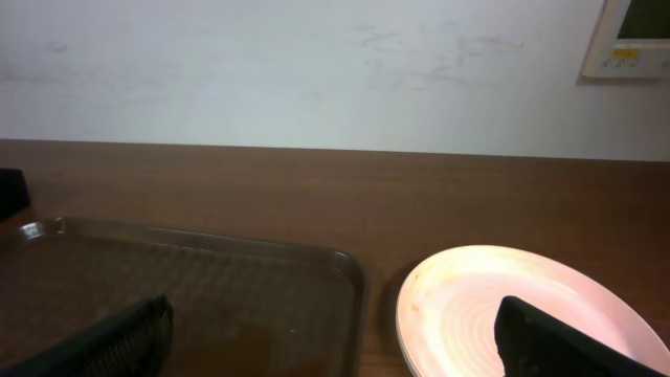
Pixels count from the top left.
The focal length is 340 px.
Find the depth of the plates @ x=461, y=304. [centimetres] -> about 31.0 centimetres
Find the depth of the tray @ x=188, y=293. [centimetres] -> about 32.4 centimetres
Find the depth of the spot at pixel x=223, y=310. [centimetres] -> about 30.8 centimetres
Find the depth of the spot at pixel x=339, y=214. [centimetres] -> about 45.2 centimetres
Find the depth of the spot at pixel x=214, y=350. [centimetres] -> about 27.2 centimetres
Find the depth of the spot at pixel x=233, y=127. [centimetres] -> about 63.3 centimetres
